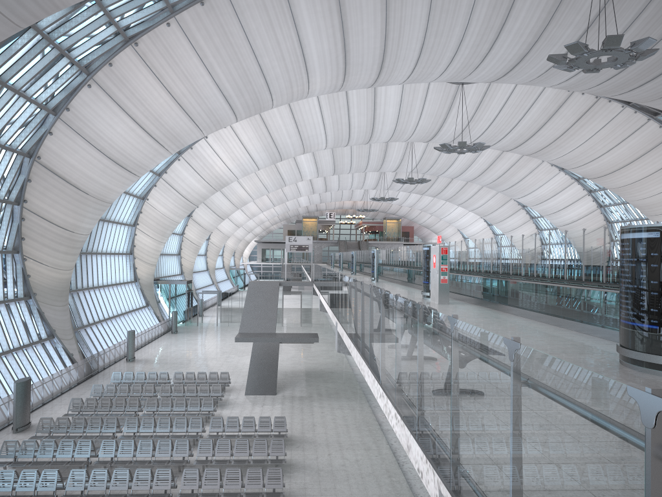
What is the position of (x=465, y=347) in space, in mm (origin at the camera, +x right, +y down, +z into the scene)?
(749, 551, 3202)

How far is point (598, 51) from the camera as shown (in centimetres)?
2157

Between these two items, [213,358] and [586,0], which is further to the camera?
[213,358]

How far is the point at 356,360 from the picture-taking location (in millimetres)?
8987

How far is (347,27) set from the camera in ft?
86.5

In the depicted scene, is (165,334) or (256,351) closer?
(256,351)

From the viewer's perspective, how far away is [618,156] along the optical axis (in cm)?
4740

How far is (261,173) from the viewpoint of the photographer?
206 ft

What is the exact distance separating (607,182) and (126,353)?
4273 centimetres

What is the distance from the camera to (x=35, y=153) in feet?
82.8

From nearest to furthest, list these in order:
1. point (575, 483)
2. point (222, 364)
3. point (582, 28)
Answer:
point (575, 483)
point (582, 28)
point (222, 364)

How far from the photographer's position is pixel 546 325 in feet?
40.7

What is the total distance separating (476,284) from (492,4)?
1493 centimetres

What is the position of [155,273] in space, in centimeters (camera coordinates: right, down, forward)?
(-1637, 232, 5347)

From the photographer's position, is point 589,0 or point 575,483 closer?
point 575,483

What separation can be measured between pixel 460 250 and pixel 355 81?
12154 mm

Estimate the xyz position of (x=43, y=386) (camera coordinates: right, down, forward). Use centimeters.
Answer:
(-1226, 586, 2446)

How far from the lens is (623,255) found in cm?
774

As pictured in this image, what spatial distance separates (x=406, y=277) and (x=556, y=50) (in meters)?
14.0

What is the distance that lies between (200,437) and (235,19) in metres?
16.9

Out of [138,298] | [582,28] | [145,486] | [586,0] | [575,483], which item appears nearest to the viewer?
[575,483]

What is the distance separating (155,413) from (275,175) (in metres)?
44.5

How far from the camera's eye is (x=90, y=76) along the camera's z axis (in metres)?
24.0
